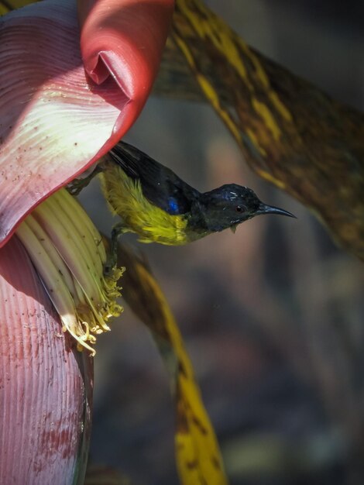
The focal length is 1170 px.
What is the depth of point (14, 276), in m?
0.380
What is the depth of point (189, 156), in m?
0.616
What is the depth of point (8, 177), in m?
0.363
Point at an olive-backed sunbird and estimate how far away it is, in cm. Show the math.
Position in the image: (171, 201)
Endpoints: (103, 184), (293, 216)
Apparent span = sqrt((293 - 103)^2 + (216 - 184)^2) = 193 px
Real span ≈ 7.8 cm
Distance from the camera = focal length * real span / apparent span = 1170 * 7.8 / 193 = 47.3 cm
